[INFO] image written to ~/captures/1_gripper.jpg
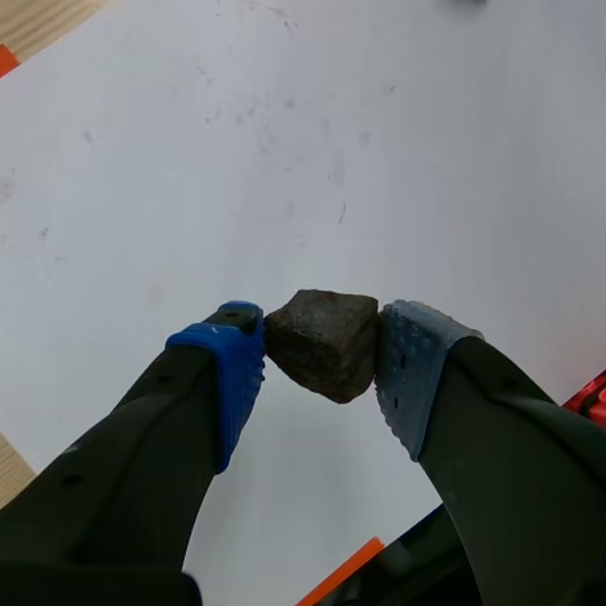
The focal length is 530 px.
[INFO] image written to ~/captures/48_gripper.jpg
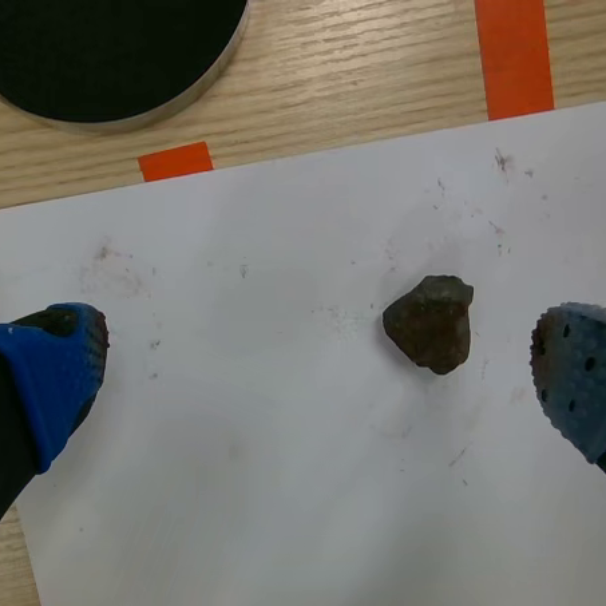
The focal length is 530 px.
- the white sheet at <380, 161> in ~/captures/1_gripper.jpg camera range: 19 centimeters
